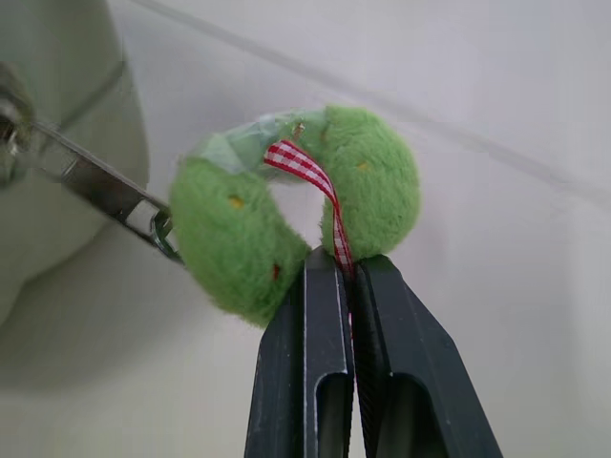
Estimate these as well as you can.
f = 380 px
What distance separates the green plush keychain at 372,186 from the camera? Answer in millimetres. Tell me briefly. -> In camera coordinates, the green plush keychain at 372,186 has a depth of 88 mm.
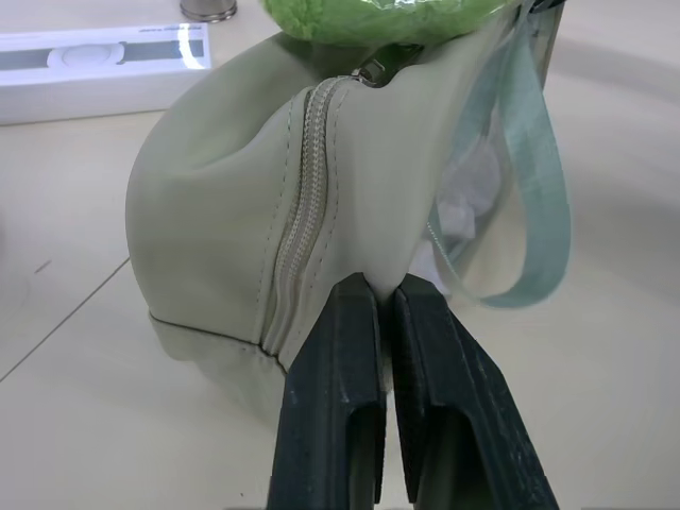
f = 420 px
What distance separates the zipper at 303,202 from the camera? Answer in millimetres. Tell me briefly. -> In camera coordinates, the zipper at 303,202 has a depth of 107 mm.
